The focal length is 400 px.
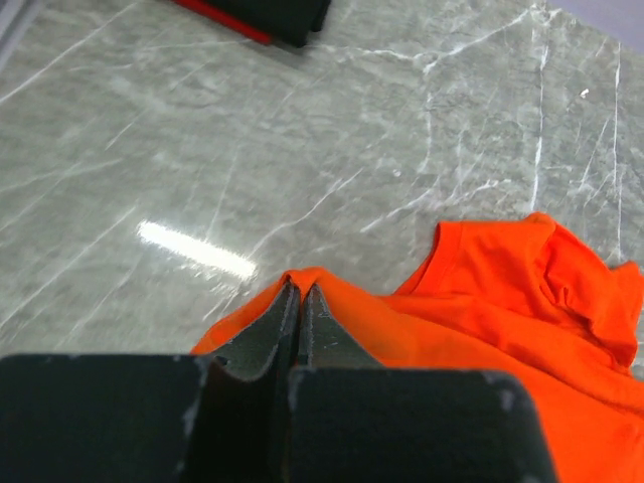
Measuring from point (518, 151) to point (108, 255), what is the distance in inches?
15.41

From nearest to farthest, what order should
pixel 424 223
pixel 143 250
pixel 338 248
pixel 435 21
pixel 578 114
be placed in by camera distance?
pixel 143 250
pixel 338 248
pixel 424 223
pixel 435 21
pixel 578 114

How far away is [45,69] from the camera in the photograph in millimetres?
305

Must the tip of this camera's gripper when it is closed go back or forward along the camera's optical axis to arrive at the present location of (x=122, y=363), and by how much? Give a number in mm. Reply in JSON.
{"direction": "back", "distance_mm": 115}

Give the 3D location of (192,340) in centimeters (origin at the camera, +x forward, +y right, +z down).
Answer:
(30.1, -9.8, 7.4)

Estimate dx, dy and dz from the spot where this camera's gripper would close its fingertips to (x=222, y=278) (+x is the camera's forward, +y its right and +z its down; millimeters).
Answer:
(164, -72, 9)

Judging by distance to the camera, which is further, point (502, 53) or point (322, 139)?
point (502, 53)

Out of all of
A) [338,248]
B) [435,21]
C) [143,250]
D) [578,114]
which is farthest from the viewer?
[578,114]

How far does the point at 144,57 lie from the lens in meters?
0.33

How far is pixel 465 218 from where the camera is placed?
1.223 ft

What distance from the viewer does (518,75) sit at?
16.34 inches

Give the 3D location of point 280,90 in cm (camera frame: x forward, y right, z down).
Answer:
(34.9, -3.6, -13.7)

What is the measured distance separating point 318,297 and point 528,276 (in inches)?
10.97

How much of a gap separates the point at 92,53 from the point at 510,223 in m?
0.38

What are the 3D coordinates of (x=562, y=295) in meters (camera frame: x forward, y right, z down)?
(0.357, 0.222, 0.047)

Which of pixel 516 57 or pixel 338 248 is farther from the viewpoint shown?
pixel 516 57

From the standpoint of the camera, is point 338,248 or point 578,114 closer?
point 338,248

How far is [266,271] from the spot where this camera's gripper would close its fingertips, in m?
0.18

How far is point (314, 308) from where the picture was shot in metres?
0.11

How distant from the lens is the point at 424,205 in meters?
0.36

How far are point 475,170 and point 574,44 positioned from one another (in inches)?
8.36

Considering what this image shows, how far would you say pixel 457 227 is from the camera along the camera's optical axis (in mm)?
339

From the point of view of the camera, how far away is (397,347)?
31.6 cm

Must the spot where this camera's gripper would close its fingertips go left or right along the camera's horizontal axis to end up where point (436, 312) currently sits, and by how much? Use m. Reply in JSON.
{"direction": "right", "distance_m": 0.104}

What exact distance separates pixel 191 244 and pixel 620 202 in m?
0.44

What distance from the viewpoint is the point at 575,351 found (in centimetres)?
35.4

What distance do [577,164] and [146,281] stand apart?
43.7cm
